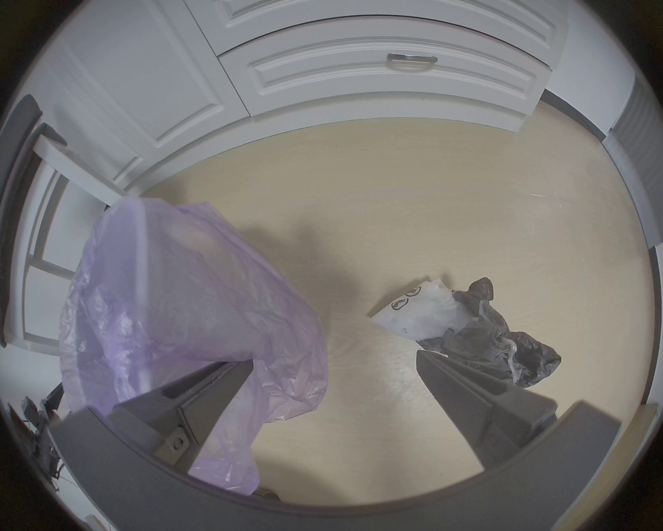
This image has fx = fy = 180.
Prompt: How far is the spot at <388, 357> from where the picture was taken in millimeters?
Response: approximately 242 mm

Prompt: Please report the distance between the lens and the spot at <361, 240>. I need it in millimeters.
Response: approximately 301 mm

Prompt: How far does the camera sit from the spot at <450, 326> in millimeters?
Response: approximately 166 mm

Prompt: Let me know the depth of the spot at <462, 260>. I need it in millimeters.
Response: approximately 261 mm

